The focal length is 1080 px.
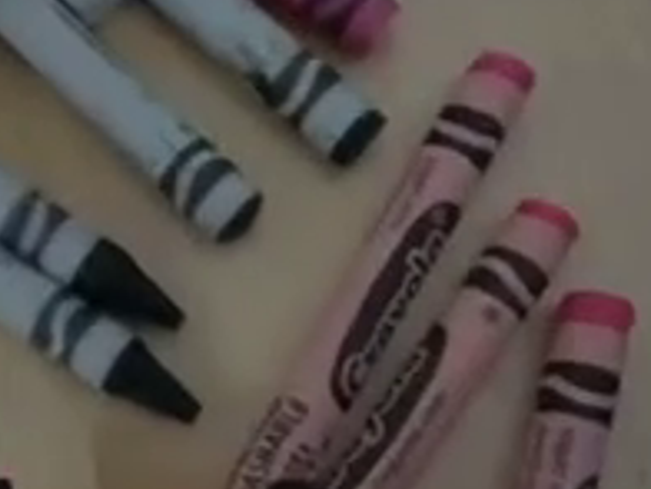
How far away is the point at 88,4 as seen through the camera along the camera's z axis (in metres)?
0.14

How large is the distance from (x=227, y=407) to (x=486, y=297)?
0.112ft

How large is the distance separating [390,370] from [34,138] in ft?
0.18

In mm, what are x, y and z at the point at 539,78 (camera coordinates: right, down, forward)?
(26, -21, 155)

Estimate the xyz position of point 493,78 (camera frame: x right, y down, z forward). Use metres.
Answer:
(0.020, -0.021, 0.148)

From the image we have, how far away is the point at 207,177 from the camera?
137 mm

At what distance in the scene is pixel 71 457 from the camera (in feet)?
0.43

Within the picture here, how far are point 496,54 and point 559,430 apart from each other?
48mm

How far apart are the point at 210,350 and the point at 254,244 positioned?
15 mm

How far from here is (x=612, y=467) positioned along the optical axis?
0.14 m

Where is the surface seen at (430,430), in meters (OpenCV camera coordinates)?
(0.012, 0.023, 0.135)

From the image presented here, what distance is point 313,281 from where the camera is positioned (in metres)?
0.14

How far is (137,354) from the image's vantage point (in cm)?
13.2

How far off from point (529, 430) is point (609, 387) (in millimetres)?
10

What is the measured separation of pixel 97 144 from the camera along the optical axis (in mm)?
144

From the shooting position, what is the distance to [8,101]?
5.66 inches

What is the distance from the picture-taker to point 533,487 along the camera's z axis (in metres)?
0.14

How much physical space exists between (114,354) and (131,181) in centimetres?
2.5
